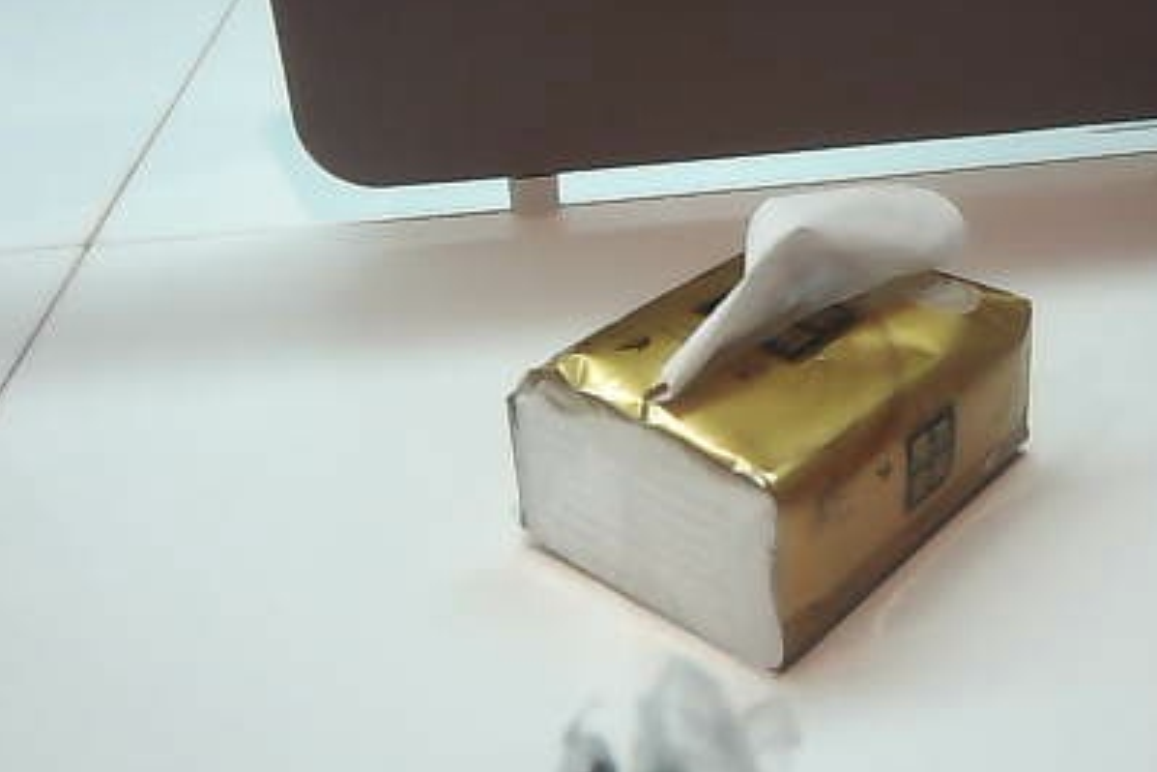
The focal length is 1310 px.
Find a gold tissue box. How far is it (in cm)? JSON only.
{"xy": [746, 506], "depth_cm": 32.8}
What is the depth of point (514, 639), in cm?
35.9
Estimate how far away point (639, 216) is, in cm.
62.4
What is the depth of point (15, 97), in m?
0.801
